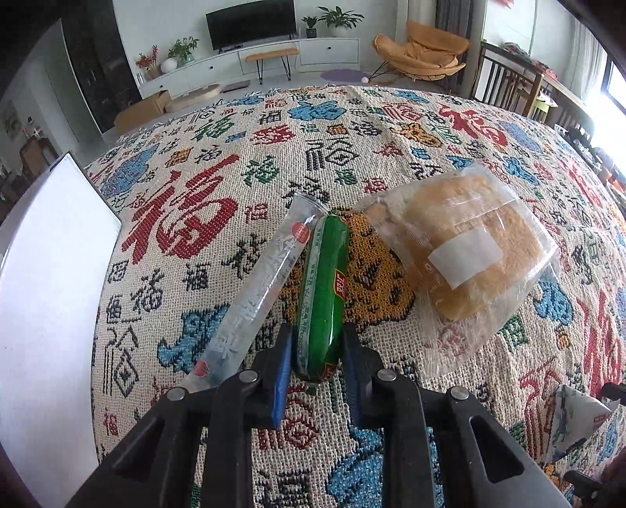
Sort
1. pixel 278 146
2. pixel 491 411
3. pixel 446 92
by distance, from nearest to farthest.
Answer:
pixel 491 411 → pixel 278 146 → pixel 446 92

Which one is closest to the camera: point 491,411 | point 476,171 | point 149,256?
point 491,411

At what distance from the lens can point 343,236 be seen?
0.139 meters

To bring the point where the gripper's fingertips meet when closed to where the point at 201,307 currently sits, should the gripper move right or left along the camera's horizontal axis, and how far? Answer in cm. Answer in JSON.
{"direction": "left", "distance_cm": 7.2}

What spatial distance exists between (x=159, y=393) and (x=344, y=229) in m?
0.154

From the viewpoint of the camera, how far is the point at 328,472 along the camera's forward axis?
0.294 feet

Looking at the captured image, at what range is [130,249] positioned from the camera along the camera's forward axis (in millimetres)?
165

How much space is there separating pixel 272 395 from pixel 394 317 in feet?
0.277

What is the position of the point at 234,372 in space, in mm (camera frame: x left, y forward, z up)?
(42, 110, -53)

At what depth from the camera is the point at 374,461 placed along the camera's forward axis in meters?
0.091

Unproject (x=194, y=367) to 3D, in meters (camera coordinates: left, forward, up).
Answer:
(0.066, 0.111, -0.053)

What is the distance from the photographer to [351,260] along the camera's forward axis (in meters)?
0.149

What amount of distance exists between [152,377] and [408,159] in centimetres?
26.8

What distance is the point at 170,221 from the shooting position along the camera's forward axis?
176mm

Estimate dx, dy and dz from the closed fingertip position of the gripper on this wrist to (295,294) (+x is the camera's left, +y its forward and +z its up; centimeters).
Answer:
(1.2, 0.9, 2.0)

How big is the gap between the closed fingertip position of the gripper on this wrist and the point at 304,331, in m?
0.025

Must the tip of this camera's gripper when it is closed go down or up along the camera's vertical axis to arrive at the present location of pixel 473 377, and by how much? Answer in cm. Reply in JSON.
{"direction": "down", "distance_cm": 2.8}

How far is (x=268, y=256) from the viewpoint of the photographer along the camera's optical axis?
135 millimetres

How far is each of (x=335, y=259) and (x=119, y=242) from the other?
7.96 inches

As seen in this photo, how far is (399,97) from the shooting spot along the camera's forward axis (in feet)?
0.953

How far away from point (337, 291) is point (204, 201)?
0.143 m

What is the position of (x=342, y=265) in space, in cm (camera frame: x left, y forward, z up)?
(-1.4, 12.9, 0.2)

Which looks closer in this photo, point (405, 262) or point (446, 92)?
point (405, 262)

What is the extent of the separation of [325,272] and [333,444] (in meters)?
0.090

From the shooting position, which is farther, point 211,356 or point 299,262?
point 299,262

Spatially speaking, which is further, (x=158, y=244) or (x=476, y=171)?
(x=158, y=244)

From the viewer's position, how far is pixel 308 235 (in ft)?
0.471
